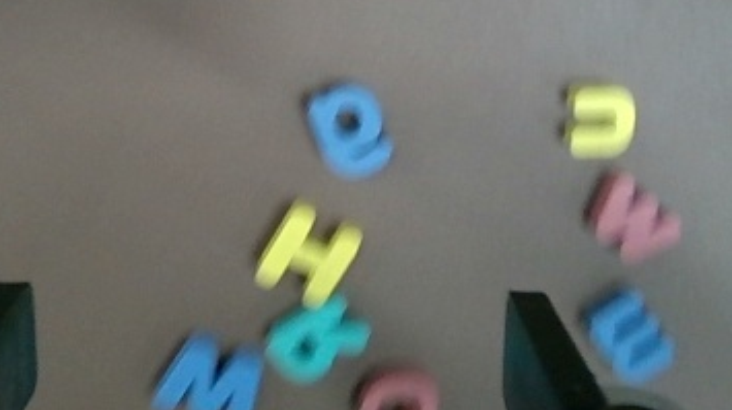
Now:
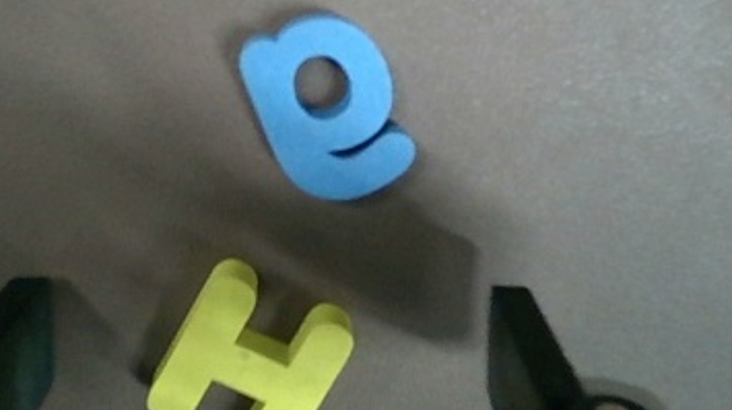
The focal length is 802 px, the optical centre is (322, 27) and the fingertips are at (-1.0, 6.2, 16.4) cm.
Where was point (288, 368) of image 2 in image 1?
[327, 257]
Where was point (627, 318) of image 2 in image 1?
[499, 238]
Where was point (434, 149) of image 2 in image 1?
[401, 151]
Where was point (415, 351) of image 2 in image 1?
[393, 249]
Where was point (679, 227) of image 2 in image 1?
[525, 192]
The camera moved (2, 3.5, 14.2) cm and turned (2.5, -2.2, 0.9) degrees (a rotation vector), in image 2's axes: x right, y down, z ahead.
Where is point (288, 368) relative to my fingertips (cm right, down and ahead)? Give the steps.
Same point in image 1: (327, 257)
Lens distortion: small
Corrected for the turn = (327, 257) rotated by (-2.5, 2.2, -0.9) degrees = (362, 295)
Parallax in x = 362 - 288 = 74 px
Pixels from centre = 362 - 322 = 40 px
Depth = (focal length * move right - pixels from centre * move ahead) / parallax = (802 * 2 - 40 * 14.2) / 74 = (1604 - 568) / 74 = 1036 / 74 = 14.0 cm
Right of the camera = (x - centre x) * depth / focal length = (288 - 322) * 14.0 / 802 = -0.6 cm
Down from the camera = (y - centre y) * depth / focal length = (368 - 27) * 14.0 / 802 = 6.0 cm
From the fingertips = (right, down, depth) - fingertips = (-0.6, 6.0, 14.0) - (-1.0, 6.2, 16.4) = (0.4, -0.2, -2.4) cm
If I closed now, would that point be between the fingertips? yes
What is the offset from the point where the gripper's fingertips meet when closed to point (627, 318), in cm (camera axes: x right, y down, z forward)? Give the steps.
Same point in image 1: (499, 238)
Lens distortion: small
Corrected for the turn = (499, 238) rotated by (-2.5, 2.2, -0.9) degrees = (538, 275)
Parallax in x = 538 - 627 = -89 px
Pixels from centre = 538 - 322 = 216 px
Depth = (focal length * move right - pixels from centre * move ahead) / parallax = (802 * 2 - 216 * 14.2) / (-89) = (1604 - 3067.2) / (-89) = -1463.2 / (-89) = 16.4 cm
Right of the camera = (x - centre x) * depth / focal length = (627 - 322) * 16.4 / 802 = 6.2 cm
Down from the camera = (y - centre y) * depth / focal length = (318 - 27) * 16.4 / 802 = 6.0 cm
From the fingertips = (right, down, depth) - fingertips = (6.2, 6.0, 16.4) - (-1.0, 6.2, 16.4) = (7.2, -0.2, 0.0) cm
If I closed now, would that point be between the fingertips? no
